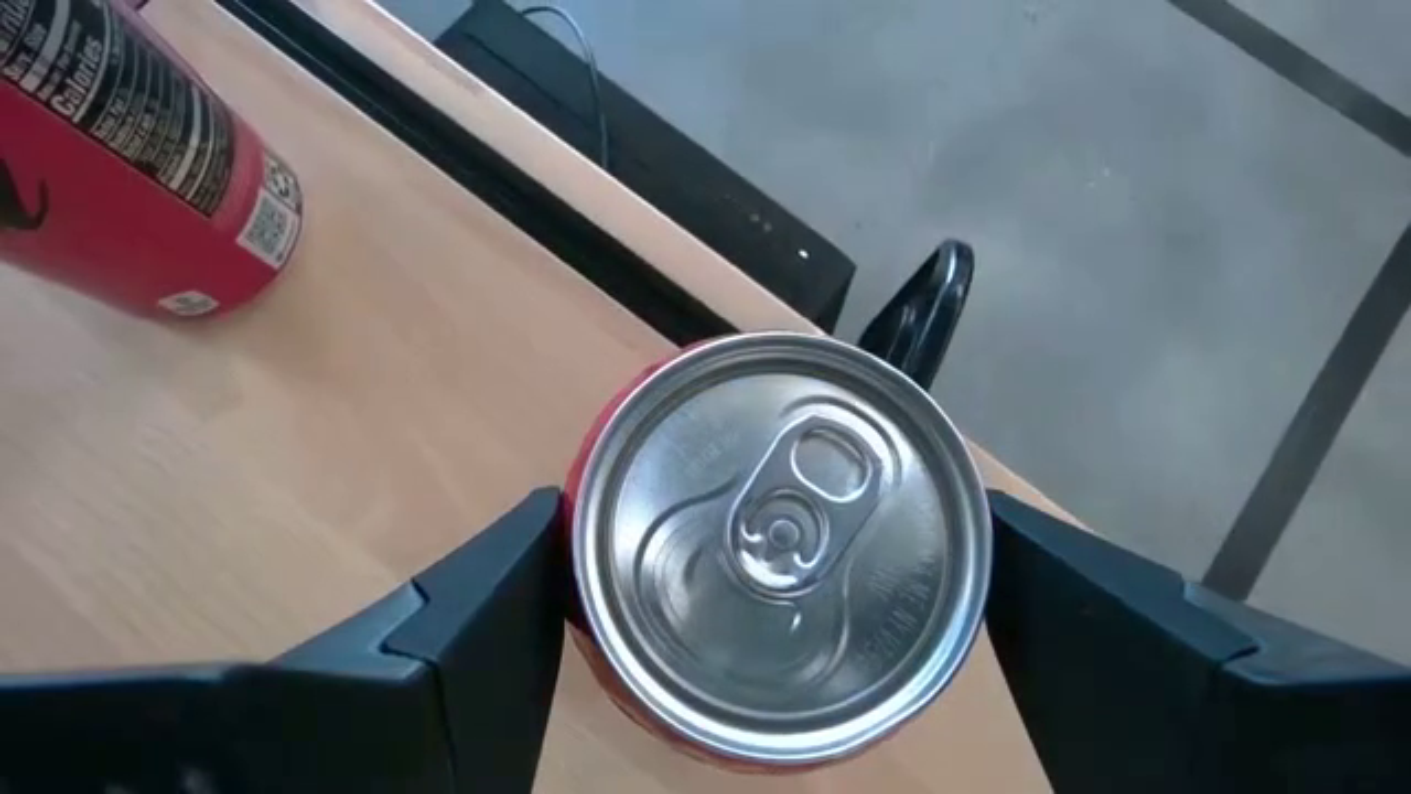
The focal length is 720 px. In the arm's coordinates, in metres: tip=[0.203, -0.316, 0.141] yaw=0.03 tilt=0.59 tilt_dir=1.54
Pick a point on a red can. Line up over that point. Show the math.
Red can: pixel (777, 550)
Spot straight below the gripper: (789, 522)
Error right in the picture ≈ -0.003 m
Error up in the picture ≈ -0.004 m
Picture right, in the arm's axes = (cos(yaw), sin(yaw)) = (cos(0.03), sin(0.03)) = (1.000, 0.030)
Picture up, in the arm's axes = (-sin(yaw), cos(yaw)) = (-0.030, 1.000)
Move = error right × picture right + error up × picture up = -0.003 × (1.000, 0.030) + (-0.004) × (-0.030, 1.000) = (-0.003, -0.004) m
Target = tip + move = (0.203, -0.316) + (-0.003, -0.004) = (0.200, -0.320) m
Length of the move = √((-0.003)² + (-0.004)²) = 0.005 m
Lined up before moving (within 0.02 m)? 0.005 < 0.02, so yes
